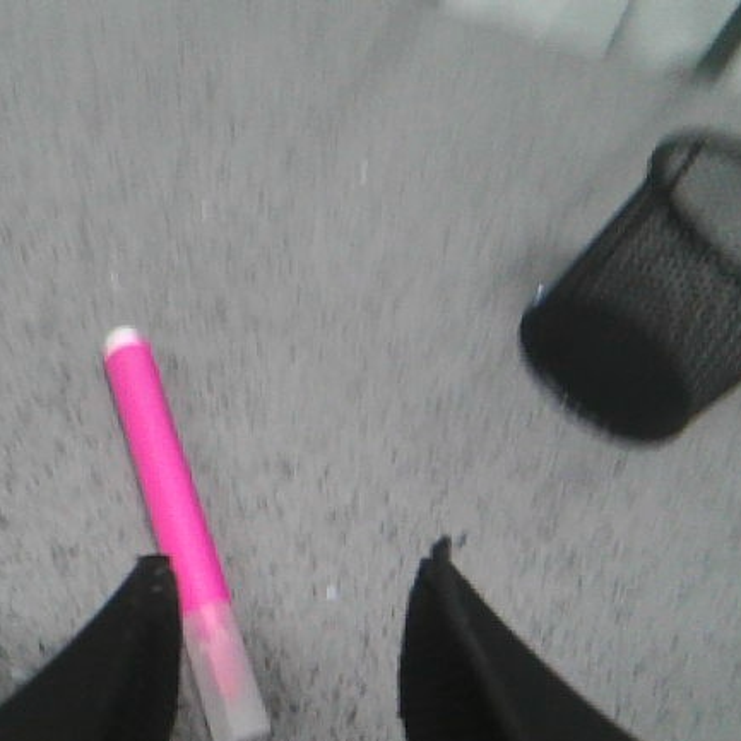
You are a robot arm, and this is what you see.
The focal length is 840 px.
> The pink pen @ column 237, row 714 — how much sideways and how much up or down to line up? No need to be exact. Use a full sentence.
You point straight at the pink pen after moving 15 millimeters to the left and 90 millimeters down.
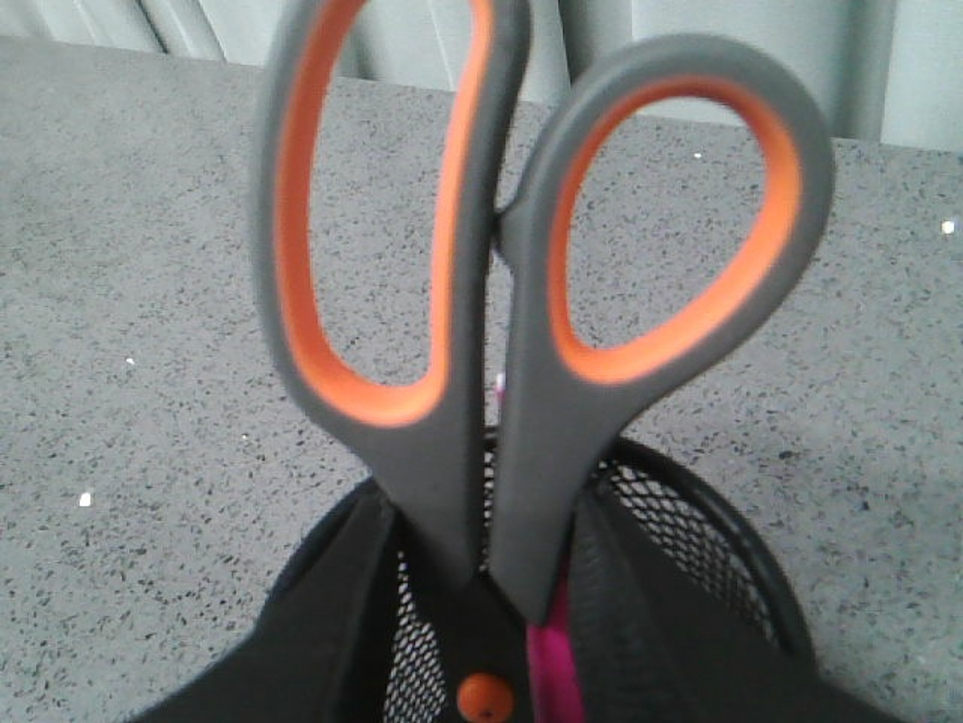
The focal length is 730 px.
> The scissors — how much sideways and how much up or down to line up? No need to be exact. Use a full sentence.
You point straight at the scissors after moving 12 millimeters to the right and 27 millimeters up.
